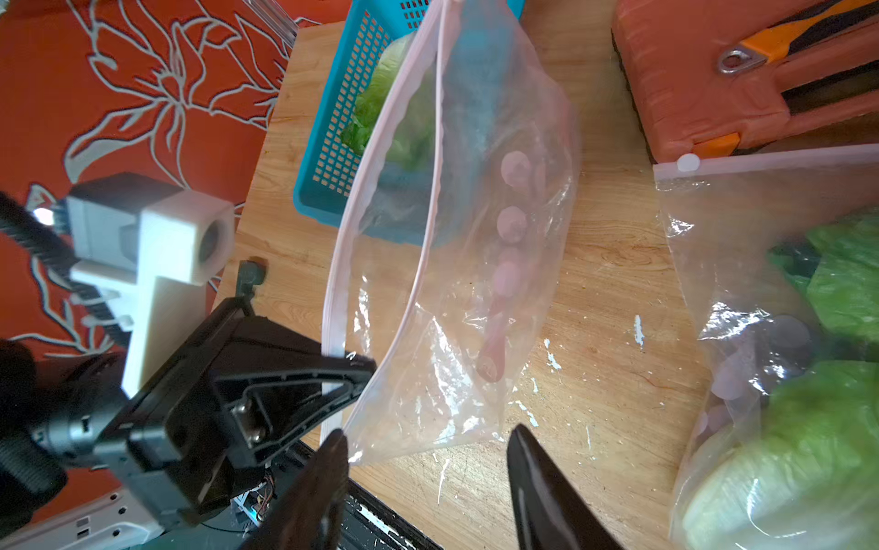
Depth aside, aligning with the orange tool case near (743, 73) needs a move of eleven inches right and four inches up.
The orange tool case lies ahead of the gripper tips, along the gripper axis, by ten inches.
